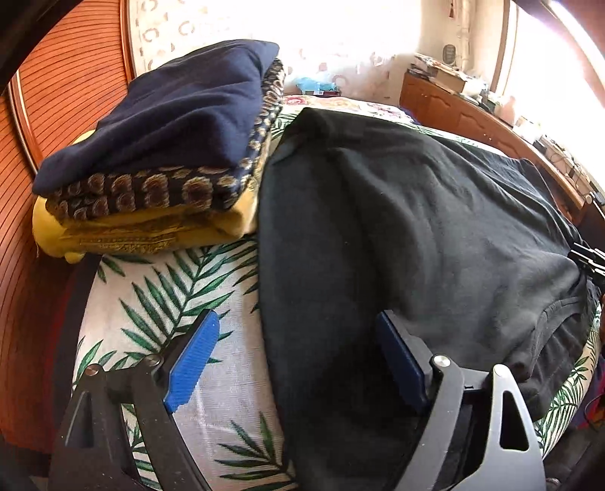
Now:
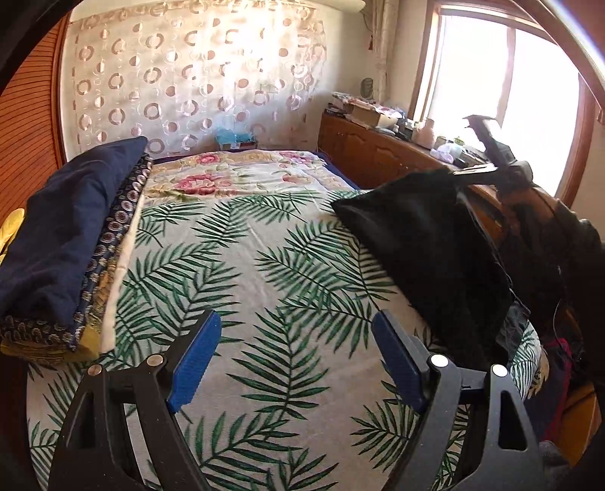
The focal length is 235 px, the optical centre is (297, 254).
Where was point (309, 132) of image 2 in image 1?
[392, 90]
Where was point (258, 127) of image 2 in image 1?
[341, 78]
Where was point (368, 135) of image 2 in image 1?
[453, 101]
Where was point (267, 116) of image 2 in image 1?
[351, 69]
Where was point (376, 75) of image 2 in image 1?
[459, 42]
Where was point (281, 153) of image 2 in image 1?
[369, 104]
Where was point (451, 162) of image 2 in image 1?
[531, 143]
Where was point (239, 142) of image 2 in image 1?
[322, 91]
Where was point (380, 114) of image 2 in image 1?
[465, 82]
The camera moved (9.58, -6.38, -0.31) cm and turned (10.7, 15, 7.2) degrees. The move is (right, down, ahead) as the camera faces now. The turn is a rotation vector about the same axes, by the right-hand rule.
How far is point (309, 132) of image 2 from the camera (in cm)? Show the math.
Match in image 1: (392, 90)
Lens distortion: too large to triangulate
Estimated depth ≈ 200.7 cm
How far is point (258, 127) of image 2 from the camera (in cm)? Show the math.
Match in image 1: (341, 78)
Lens distortion: too large to triangulate
Estimated depth ≈ 179.8 cm
